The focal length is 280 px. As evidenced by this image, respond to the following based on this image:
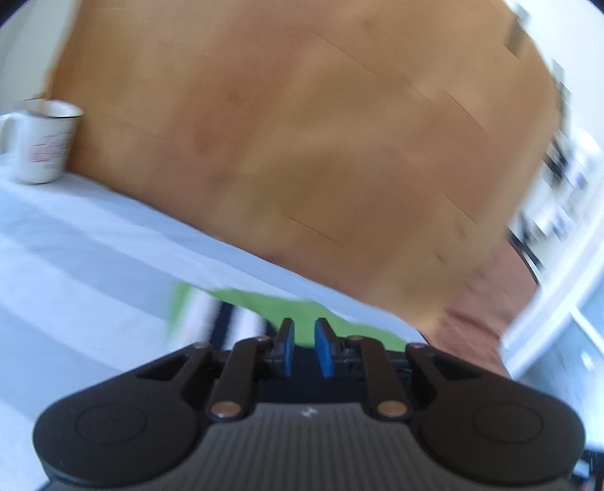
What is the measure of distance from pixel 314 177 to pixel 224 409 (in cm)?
30.5

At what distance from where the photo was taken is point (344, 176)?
33.6cm

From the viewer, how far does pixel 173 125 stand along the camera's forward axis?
0.863 feet

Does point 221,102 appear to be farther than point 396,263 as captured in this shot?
No

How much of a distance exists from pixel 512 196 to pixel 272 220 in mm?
400

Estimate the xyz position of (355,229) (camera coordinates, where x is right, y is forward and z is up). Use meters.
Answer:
(0.065, 0.380, 0.040)

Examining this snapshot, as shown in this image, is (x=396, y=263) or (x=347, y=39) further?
(x=396, y=263)

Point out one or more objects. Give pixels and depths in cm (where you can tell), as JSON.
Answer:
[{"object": "white enamel mug", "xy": [45, 143]}, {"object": "garment", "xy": [241, 305]}, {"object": "wooden floor", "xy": [302, 131], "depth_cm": 29.7}, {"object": "striped cloth", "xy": [75, 264], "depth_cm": 17.8}]

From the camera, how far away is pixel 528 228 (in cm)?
45.1

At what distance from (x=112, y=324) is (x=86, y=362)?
0.132 feet

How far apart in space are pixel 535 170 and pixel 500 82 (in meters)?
0.180

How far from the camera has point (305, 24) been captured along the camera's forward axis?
22.5 cm

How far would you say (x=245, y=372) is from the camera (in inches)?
2.97

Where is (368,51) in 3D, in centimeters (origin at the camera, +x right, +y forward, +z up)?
(7.0, 25.3, 23.8)

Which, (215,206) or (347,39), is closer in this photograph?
(347,39)

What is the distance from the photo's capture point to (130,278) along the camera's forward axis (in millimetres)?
211

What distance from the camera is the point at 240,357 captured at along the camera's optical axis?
3.33 inches

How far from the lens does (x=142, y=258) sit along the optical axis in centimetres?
23.9
